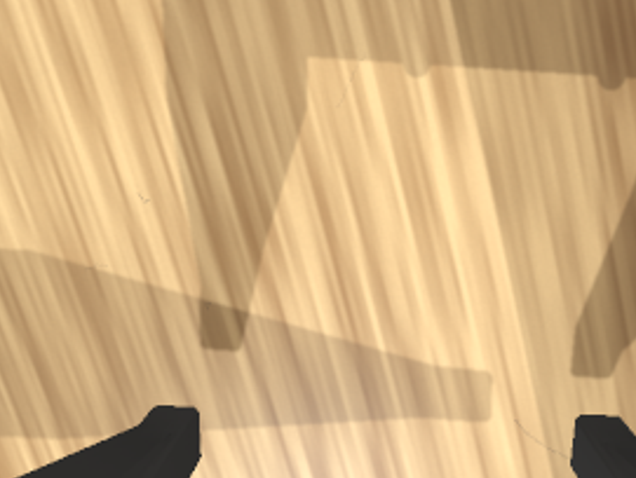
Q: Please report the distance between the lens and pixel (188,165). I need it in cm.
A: about 12.0 cm
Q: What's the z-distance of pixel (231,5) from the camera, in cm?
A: about 11.4 cm
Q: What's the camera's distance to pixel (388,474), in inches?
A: about 4.8 in
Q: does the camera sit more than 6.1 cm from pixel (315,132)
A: yes
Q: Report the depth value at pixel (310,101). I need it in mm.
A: about 114 mm
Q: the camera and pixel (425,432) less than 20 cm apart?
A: yes
